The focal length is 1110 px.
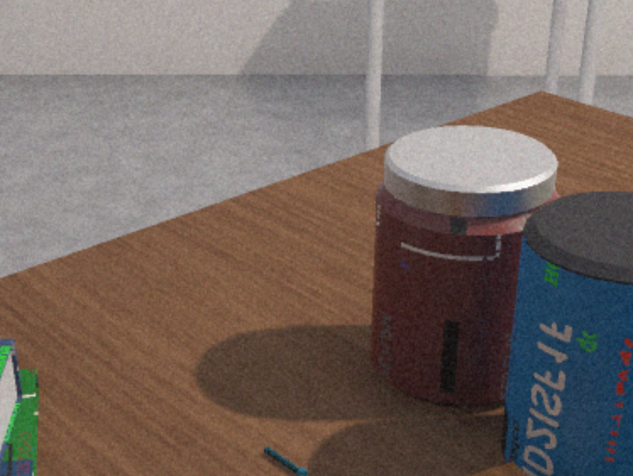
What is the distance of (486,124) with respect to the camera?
0.843m

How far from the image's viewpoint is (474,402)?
1.670 feet

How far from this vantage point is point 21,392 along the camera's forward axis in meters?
0.497

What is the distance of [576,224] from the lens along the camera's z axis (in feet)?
1.429
